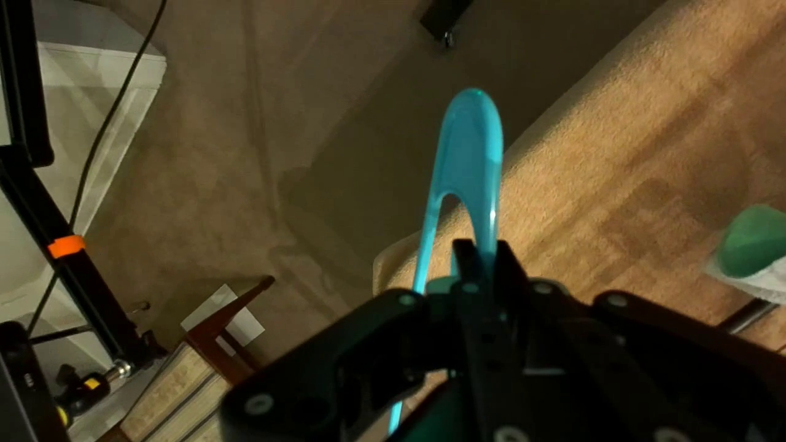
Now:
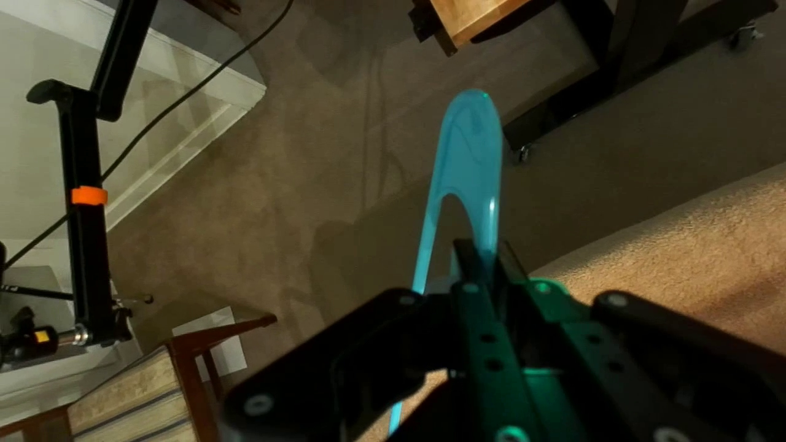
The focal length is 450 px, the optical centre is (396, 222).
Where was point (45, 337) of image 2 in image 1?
[95, 383]
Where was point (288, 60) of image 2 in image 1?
[175, 20]
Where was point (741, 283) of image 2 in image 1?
[676, 110]
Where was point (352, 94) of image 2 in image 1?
[257, 35]
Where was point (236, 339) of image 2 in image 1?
[244, 310]
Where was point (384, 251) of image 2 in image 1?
[350, 181]
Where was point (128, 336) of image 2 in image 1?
[162, 352]
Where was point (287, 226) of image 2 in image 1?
[247, 191]
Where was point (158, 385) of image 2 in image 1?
[194, 376]
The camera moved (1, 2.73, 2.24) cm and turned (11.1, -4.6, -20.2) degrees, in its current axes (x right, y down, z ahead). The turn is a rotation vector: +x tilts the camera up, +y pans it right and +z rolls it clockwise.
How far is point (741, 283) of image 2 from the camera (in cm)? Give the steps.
In image 1: (676, 110)
Lens distortion: small
With the camera's turn undone = (676, 110) rotated by (-11.1, 4.6, 20.2) degrees = (733, 308)
Shift in y = 308 - 283 = 25 px
Pixels from centre = 308 - 222 = 86 px
Depth = (focal length * move down - pixels from centre * move ahead) / shift = (450 * 2.73 - 86 * 2.24) / 25 = (1228.5 - 192.64) / 25 = 1035.86 / 25 = 41.4 cm
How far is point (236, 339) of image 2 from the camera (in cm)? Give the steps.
In image 1: (244, 310)
Lens distortion: small
With the camera's turn undone = (244, 310) rotated by (-11.1, 4.6, 20.2) degrees = (240, 345)
Shift in y = 345 - 339 = 6 px, too small to triangulate
Depth ≈ 154.8 cm
